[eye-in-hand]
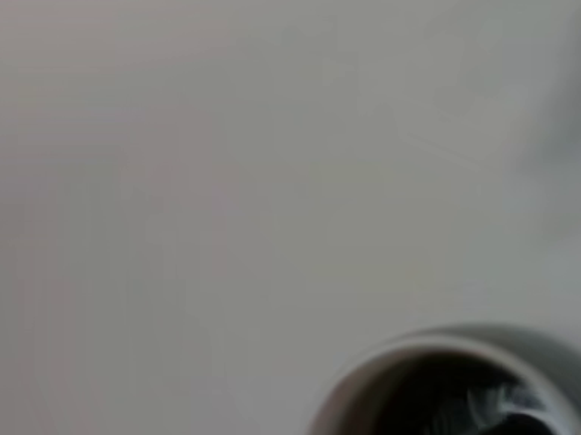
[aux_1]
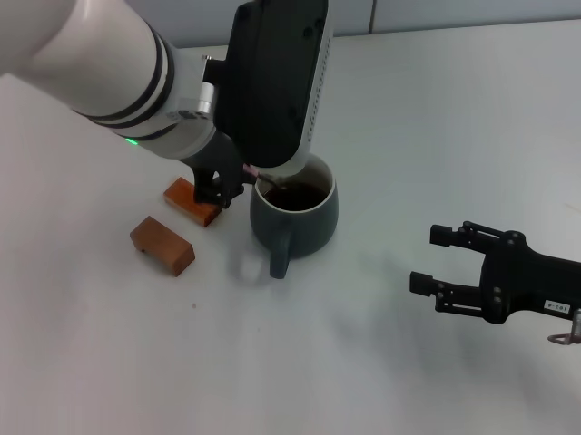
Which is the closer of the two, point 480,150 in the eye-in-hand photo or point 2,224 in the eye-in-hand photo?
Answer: Point 480,150 in the eye-in-hand photo.
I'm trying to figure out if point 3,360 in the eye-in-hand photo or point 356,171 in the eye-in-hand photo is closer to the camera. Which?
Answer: Point 356,171 in the eye-in-hand photo.
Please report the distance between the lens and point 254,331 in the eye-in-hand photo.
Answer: 35.6 cm.
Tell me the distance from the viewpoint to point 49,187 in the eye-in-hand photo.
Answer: 41.4 cm.
